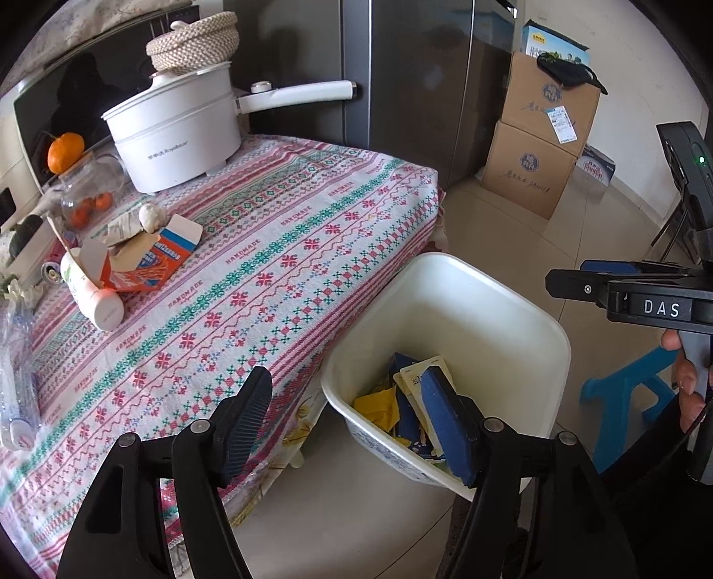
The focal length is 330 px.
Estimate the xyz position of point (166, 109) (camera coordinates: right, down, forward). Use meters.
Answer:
(-0.248, -0.261, 0.244)

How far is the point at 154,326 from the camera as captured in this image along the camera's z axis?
0.677ft

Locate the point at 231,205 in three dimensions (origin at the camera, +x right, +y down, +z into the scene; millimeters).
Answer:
(-147, -121, 311)

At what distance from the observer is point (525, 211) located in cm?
89.2

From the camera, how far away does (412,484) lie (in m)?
0.383

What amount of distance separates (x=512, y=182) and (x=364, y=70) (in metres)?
0.803

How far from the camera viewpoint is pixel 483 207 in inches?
34.58

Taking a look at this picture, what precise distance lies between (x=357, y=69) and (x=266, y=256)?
1.333 feet

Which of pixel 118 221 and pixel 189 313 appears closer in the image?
pixel 189 313

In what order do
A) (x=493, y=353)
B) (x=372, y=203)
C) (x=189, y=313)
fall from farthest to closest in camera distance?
(x=493, y=353) > (x=372, y=203) > (x=189, y=313)

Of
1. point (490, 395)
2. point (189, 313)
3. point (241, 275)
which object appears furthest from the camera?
point (490, 395)

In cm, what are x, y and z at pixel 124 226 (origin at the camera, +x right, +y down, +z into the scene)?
(-31.7, -10.5, 28.3)

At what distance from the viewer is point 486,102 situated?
70.4 centimetres

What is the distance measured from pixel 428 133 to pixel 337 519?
2.776ft

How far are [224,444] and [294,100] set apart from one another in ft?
1.621

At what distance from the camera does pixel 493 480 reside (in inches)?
1.73

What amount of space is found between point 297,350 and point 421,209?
20.4 centimetres

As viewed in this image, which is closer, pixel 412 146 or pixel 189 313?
pixel 189 313

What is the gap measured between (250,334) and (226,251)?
0.358 ft

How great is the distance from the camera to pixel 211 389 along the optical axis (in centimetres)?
17.4

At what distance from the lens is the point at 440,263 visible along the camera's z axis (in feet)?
1.064

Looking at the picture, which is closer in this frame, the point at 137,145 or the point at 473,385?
the point at 137,145

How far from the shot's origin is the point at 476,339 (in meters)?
0.367
